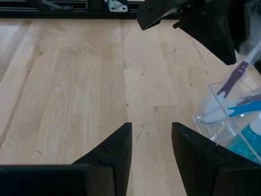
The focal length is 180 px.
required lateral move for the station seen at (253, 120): Right
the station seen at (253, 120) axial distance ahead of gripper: 83 mm
